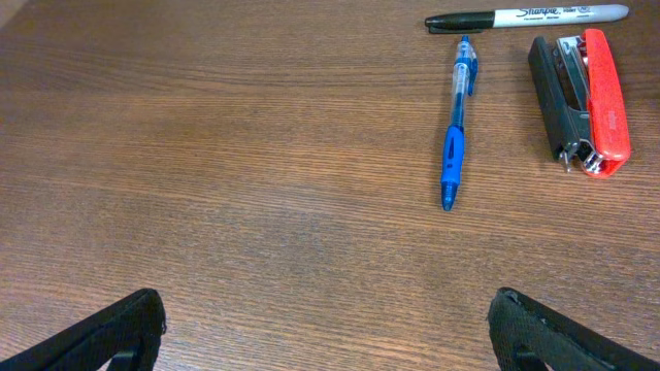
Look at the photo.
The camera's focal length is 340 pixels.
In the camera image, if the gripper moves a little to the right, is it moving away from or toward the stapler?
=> toward
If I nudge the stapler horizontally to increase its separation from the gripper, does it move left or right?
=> right
